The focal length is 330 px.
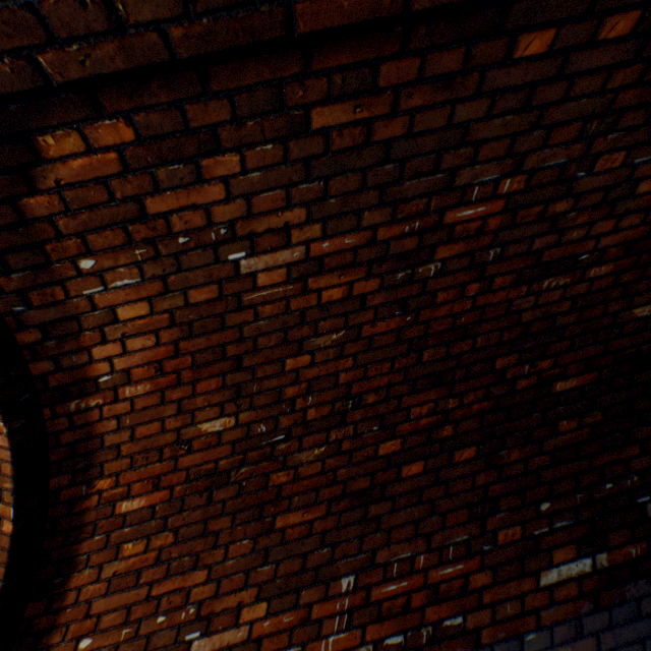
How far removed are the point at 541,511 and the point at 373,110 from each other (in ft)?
7.85

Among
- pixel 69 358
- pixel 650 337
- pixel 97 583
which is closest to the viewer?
pixel 69 358

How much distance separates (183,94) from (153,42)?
0.20 metres

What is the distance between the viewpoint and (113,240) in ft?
4.58

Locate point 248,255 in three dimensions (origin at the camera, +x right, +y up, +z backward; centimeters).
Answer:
(-37, 33, -156)

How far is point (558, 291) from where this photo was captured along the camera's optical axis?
1980 millimetres

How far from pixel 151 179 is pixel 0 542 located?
6.83ft

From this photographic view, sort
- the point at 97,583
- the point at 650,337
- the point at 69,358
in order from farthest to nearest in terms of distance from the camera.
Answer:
the point at 650,337, the point at 97,583, the point at 69,358

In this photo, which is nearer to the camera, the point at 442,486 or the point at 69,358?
the point at 69,358

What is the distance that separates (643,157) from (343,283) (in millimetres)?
1660

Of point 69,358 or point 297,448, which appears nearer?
point 69,358

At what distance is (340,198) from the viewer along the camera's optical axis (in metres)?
1.49

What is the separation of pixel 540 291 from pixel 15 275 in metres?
2.69

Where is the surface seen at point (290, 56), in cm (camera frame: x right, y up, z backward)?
(-12, 89, -108)

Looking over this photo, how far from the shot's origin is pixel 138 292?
5.13 ft

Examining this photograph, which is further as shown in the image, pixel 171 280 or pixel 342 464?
pixel 342 464

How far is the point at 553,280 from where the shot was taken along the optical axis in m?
1.95

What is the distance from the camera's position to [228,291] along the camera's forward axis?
1.65 meters

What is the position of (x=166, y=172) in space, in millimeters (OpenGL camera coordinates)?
(-617, 593, -1262)

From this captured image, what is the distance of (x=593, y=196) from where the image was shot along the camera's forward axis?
1.74 metres

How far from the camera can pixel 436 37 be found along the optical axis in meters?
1.13

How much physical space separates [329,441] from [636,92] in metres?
2.30

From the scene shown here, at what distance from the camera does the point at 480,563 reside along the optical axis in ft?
6.30
